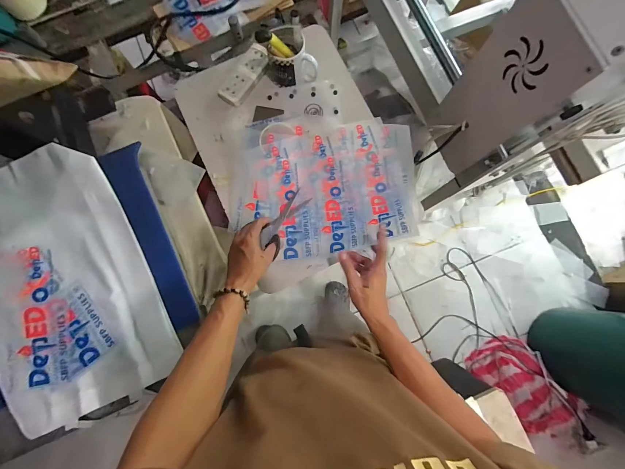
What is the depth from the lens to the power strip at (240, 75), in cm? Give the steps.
Edges: (264, 47), (226, 102)
True size across the line of sight ≈ 15.7 cm
Size in the image = √((264 - 226)² + (102 - 47)²) = 67 px
Focal length ≈ 270 px
Distance = focal length × true size / size in the image = 270 × 15.7 / 67 = 63.3 cm
